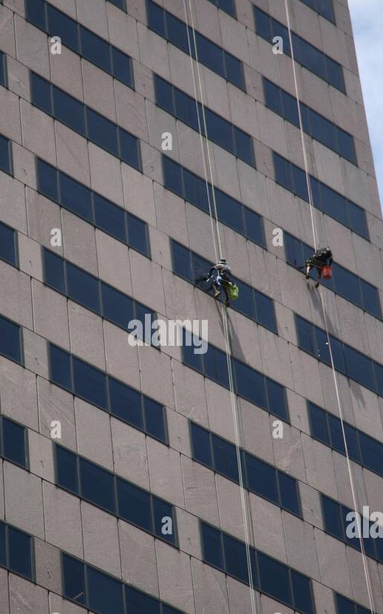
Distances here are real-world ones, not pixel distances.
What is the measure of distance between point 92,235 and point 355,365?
525 inches

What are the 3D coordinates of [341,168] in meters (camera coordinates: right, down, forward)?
(6.45, -5.98, 76.47)

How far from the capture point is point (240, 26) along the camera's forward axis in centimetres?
7556

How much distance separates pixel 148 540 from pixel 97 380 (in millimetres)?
5862

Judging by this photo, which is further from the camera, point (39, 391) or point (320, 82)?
point (320, 82)

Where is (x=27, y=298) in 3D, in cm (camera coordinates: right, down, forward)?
(-557, -28, 6013)

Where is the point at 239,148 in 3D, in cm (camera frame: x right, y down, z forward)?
(193, -641, 7192)

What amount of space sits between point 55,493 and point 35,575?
3228 mm

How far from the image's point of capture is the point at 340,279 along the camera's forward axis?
239ft

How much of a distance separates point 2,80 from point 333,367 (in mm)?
17258

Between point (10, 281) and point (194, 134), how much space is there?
44.4 feet

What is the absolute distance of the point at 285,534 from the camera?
6327cm

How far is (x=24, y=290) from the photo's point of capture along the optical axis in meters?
60.2

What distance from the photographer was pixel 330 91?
78.5 metres

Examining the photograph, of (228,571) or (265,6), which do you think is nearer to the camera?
(228,571)

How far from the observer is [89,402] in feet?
196

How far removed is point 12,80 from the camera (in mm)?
64620

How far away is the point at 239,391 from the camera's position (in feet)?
214

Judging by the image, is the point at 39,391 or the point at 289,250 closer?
the point at 39,391

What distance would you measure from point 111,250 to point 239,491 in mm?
9867

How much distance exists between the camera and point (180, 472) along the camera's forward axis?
61.2m
